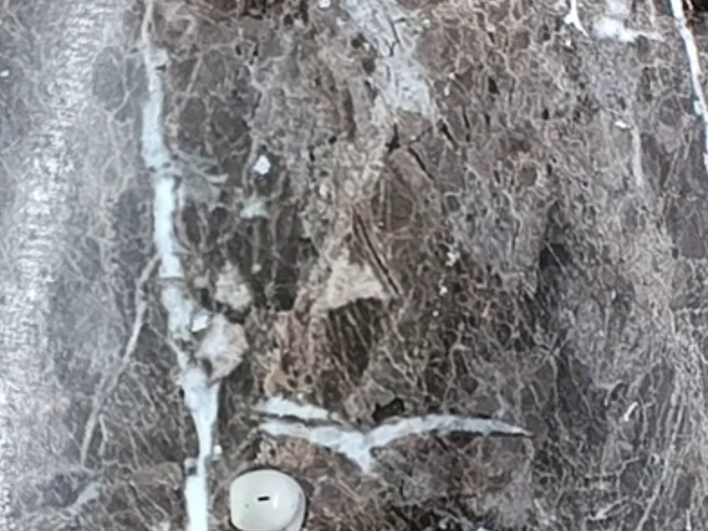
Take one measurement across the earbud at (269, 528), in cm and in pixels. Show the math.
True size ≈ 1.6 cm
Endpoints: (237, 528), (300, 528)
Size in pixels = 300 - 237 = 63 px
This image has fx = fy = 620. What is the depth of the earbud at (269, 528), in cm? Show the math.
Depth = focal length * true size / size in pixels = 620 * 1.6 / 63 = 15.7 cm
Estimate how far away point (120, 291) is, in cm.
14.4
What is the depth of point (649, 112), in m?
0.17
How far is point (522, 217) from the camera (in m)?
0.16
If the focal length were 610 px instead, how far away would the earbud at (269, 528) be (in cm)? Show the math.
Depth = focal length * true size / size in pixels = 610 * 1.6 / 63 = 15.5 cm
